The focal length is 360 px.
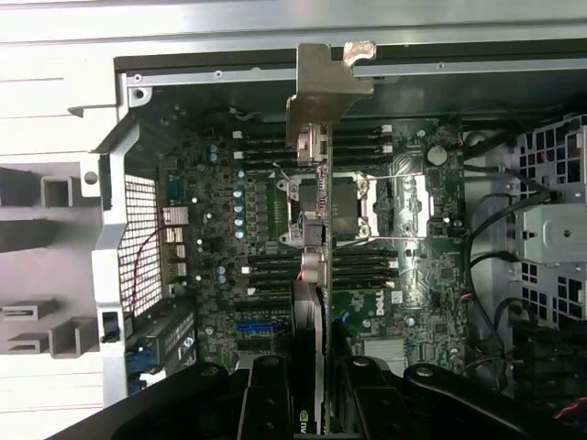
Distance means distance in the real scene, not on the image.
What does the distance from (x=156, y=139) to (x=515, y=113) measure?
1.128 ft

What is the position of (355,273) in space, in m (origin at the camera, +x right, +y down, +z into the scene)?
(0.065, 0.051, 0.372)

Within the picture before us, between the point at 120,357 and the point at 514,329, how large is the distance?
33.3 centimetres

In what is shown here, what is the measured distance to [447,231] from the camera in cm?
37.4

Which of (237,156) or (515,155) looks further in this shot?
(515,155)

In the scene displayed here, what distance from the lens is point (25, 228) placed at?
0.35 m

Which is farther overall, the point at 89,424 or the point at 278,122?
the point at 278,122

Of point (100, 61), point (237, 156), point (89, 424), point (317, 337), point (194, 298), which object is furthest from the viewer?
point (194, 298)

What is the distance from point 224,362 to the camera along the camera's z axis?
38.0 cm

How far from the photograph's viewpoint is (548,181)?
34.2cm

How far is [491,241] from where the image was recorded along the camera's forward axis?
389mm

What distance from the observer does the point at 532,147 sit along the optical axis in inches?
14.11

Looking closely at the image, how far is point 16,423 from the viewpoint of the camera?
15.69 inches

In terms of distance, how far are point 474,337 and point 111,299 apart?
1.157 ft

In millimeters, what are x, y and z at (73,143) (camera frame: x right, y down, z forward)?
(-237, -88, 388)

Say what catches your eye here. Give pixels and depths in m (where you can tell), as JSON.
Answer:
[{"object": "motherboard", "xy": [413, 274], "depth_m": 0.377}, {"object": "gpu", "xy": [312, 257]}]

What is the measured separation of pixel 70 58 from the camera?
0.38 metres

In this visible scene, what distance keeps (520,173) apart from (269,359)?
0.38m
